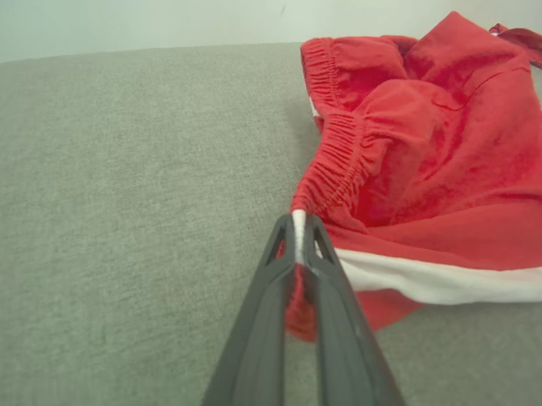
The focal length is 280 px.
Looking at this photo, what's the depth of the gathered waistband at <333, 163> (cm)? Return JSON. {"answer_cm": 13.3}
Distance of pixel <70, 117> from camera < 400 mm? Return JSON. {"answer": true}
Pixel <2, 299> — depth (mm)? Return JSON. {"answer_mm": 119}
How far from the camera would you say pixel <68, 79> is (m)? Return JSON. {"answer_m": 0.247}
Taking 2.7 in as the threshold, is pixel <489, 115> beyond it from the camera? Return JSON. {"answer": true}
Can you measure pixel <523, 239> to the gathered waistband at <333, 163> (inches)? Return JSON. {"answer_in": 4.5}
